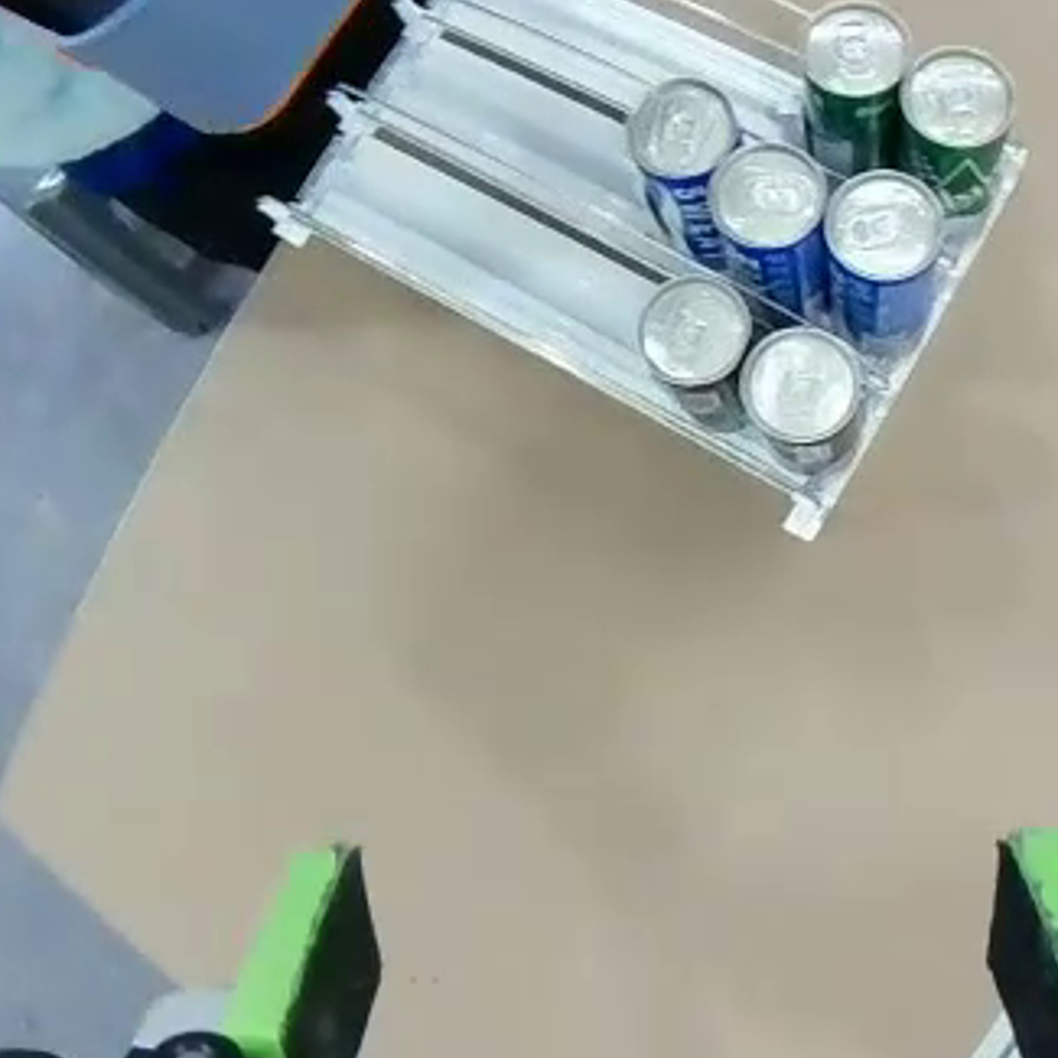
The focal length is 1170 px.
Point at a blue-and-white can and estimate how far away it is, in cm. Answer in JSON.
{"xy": [887, 219], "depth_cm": 49.7}
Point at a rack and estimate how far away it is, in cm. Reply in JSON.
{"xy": [473, 177], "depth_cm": 67.9}
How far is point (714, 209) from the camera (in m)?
0.510
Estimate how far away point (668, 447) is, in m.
0.644
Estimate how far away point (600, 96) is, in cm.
67.2
